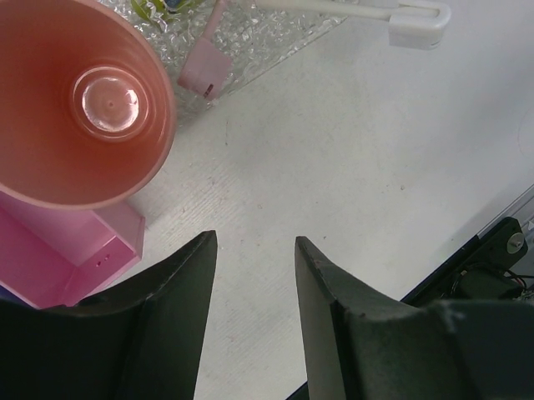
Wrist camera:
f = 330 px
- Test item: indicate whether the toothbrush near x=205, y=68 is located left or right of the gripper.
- left
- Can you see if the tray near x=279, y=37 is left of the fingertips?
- no
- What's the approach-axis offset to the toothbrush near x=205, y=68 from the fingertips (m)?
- 0.079 metres
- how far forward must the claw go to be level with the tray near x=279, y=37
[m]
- 0.198 metres
